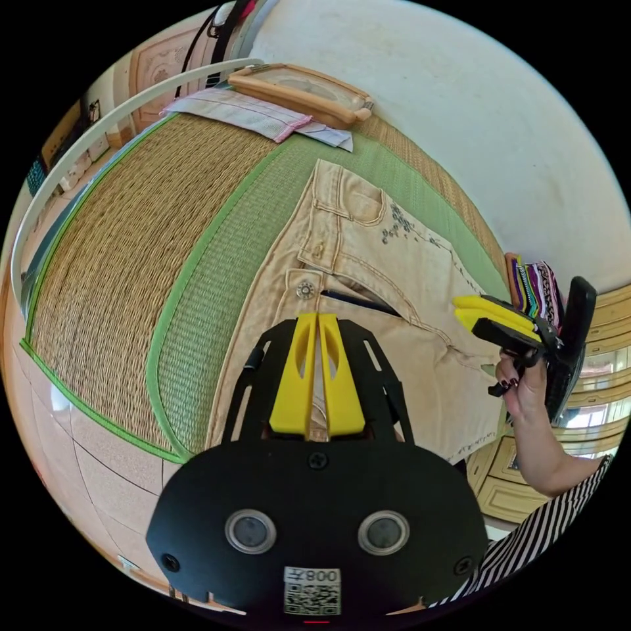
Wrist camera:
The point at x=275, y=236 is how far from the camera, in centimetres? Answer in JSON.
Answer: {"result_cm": 22.0}
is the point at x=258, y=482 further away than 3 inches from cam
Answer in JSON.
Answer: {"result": false}
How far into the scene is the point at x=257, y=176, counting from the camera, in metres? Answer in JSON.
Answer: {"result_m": 0.220}
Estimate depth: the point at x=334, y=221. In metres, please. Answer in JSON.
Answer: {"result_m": 0.244}
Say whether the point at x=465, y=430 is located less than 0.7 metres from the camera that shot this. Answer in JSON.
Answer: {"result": true}
